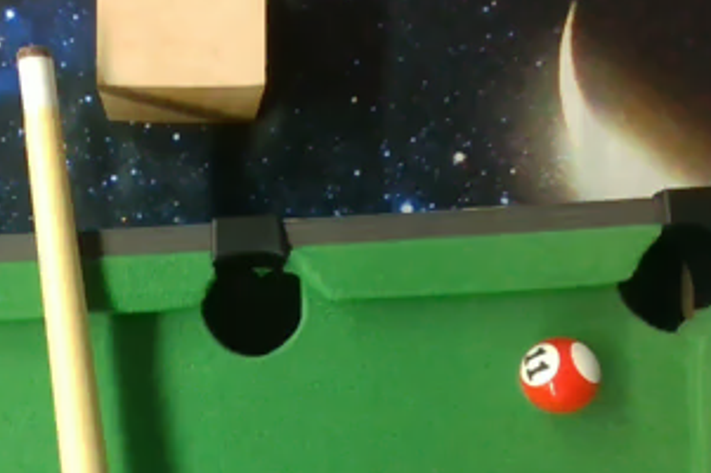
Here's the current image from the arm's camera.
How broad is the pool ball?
~0.024 m
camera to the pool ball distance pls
~0.348 m
